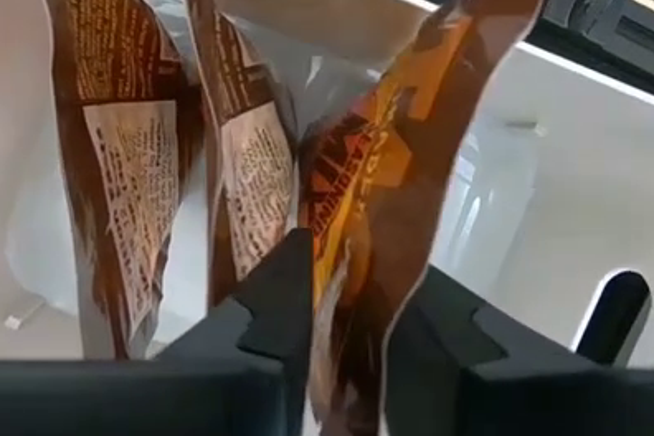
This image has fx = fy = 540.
Ignoring sideways offset, the white bin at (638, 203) is ahead of the fingertips along the gripper's axis by 42 millimeters.
The side offset from the fingertips to the white bin works out to 89 millimeters to the right.
